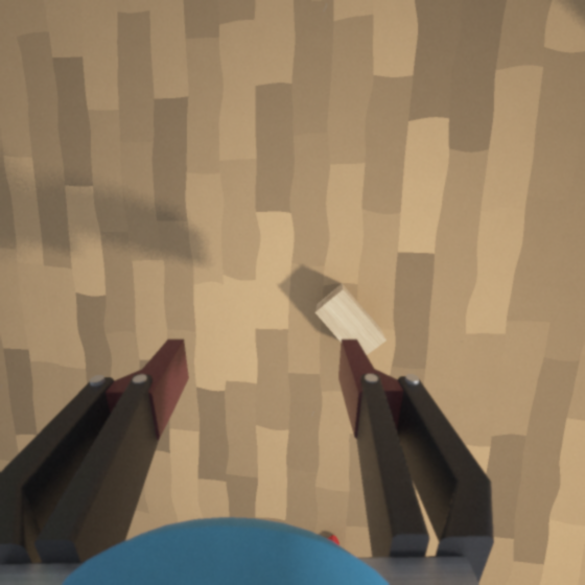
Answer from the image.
Check whether the block seen at 349,319 lies right of the TCP. Return a boolean.
true
Would the hand remain short of the block seen at 349,319 following a 12 centimetres forward move along its axis? Return a boolean.
false
gripper axis vs the surface at 285,375: inside 3 centimetres? Return a boolean.
false
Horizontal and vertical move so the jaws point at the surface at 358,197?
right: 6.5 centimetres and up: 6.6 centimetres
